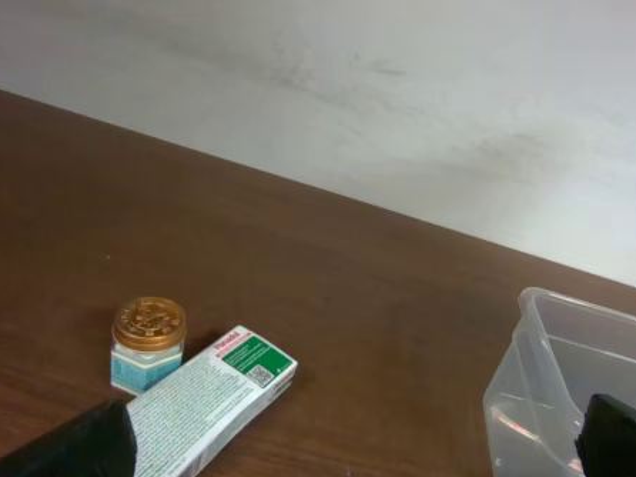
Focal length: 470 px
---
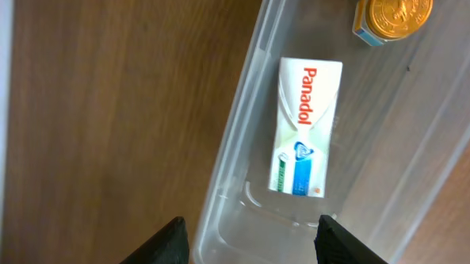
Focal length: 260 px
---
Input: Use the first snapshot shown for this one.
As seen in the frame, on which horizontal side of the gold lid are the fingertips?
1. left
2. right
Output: 2.
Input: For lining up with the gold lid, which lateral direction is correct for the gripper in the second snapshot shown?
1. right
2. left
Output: 1.
